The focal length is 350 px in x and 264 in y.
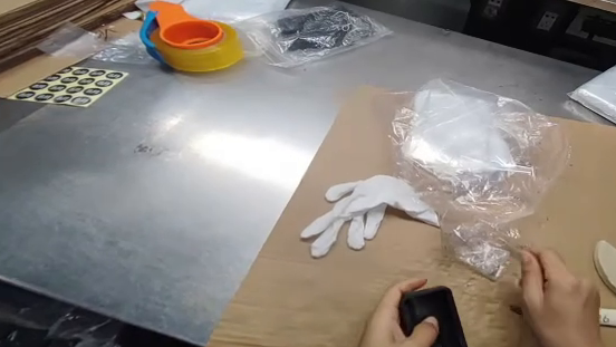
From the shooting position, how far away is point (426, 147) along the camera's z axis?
1.515ft

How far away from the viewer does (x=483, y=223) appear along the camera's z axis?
1.302 ft

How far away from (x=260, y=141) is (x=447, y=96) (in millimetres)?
267

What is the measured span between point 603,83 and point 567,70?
78 millimetres

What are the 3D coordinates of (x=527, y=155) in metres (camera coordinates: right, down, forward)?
(0.301, -0.020, 0.450)

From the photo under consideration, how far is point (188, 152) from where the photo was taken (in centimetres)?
53.9

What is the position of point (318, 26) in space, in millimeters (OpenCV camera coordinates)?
(4, -336, 609)

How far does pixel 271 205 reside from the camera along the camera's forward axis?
0.482 metres

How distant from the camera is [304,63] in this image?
0.605m

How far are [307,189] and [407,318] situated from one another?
0.710 ft

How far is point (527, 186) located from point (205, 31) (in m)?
0.571

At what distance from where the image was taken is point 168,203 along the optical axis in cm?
50.4

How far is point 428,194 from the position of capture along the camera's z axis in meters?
0.434

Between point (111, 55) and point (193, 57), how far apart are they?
0.422 feet

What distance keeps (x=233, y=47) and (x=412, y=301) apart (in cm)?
54.7

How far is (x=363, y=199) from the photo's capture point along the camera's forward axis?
44.1cm

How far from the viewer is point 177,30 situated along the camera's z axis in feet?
1.978

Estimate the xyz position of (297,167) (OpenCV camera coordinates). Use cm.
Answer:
(-1.1, -1.0, 50.5)
